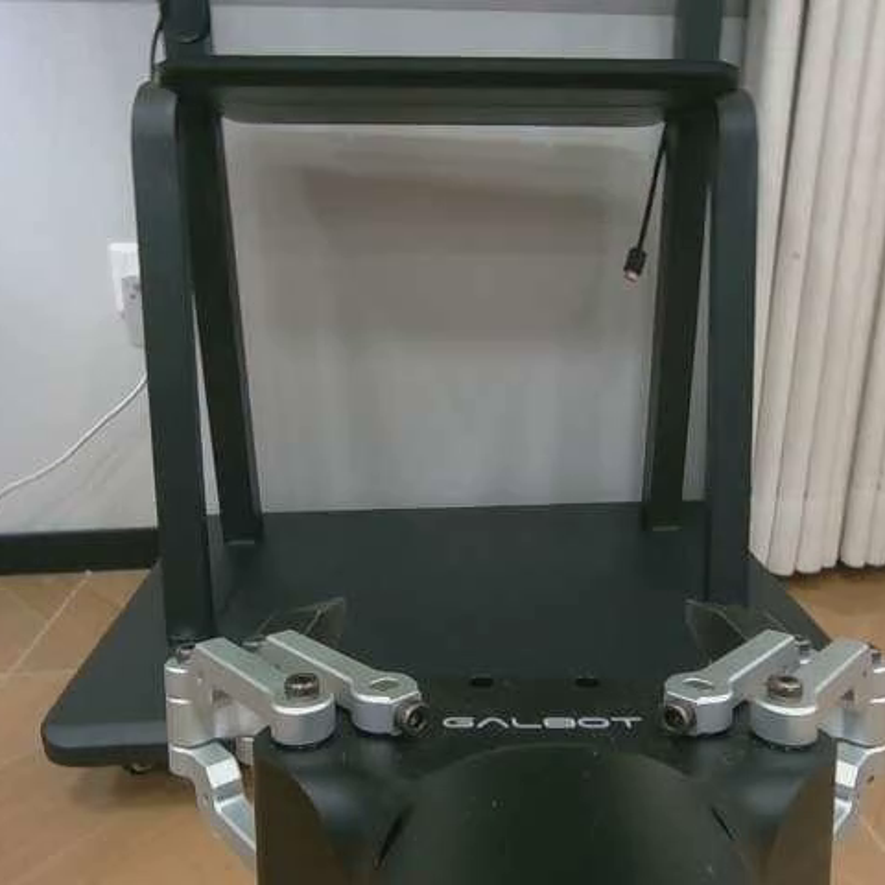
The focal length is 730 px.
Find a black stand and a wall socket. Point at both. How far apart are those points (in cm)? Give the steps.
Black stand: at (513, 590), depth ≈ 78.3 cm
Wall socket: at (118, 271), depth ≈ 87.3 cm
Difference across the image ≈ 60.2 cm
Depth difference = 87.3 - 78.3 = 9.0 cm
Straight-line distance = √(difference across the image² + depth difference²) = √(60.2² + 9.0²) = 60.9 cm
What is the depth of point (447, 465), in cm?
101.1
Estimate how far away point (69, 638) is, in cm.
84.7
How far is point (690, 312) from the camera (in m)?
0.827
